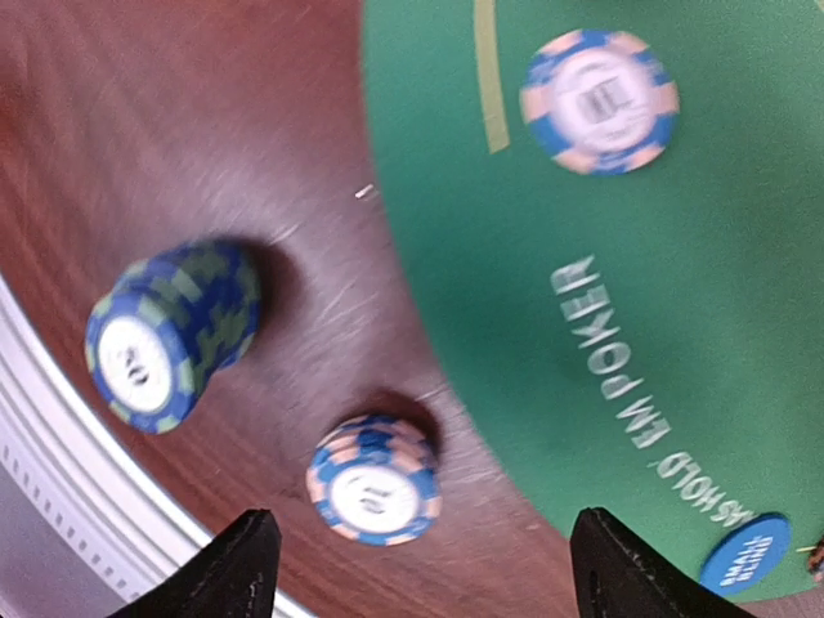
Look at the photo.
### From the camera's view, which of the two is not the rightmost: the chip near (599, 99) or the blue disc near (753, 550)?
The chip

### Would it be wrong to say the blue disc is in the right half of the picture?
No

